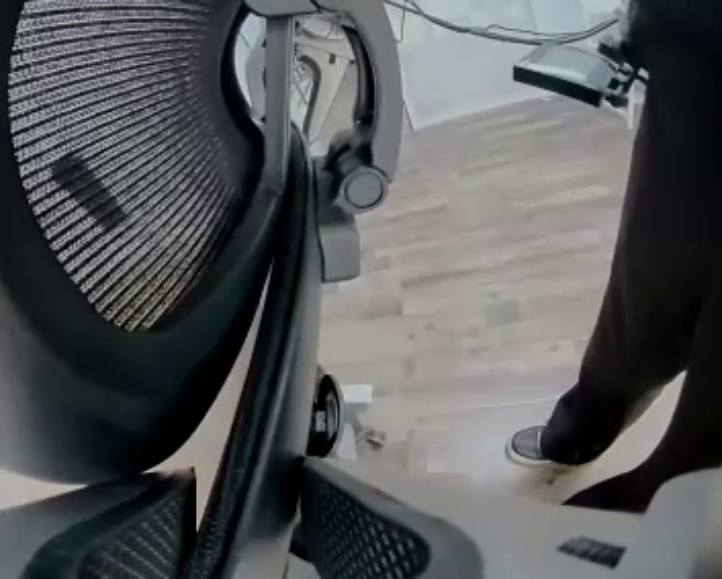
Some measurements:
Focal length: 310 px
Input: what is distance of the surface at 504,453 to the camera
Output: It's roughly 0.875 m from the lens.
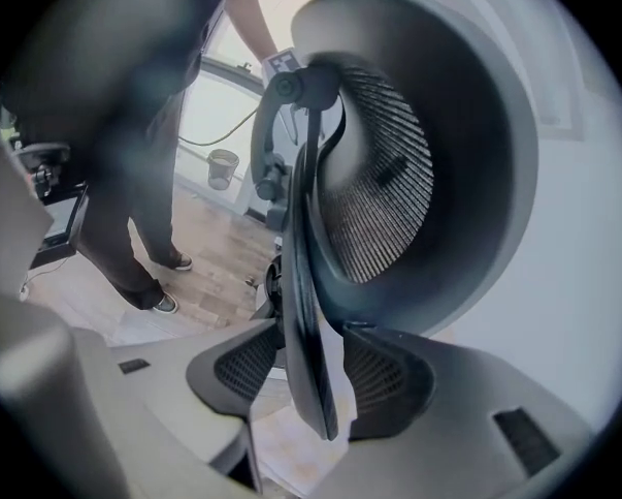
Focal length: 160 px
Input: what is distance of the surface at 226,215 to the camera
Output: It's roughly 1.202 m from the lens.
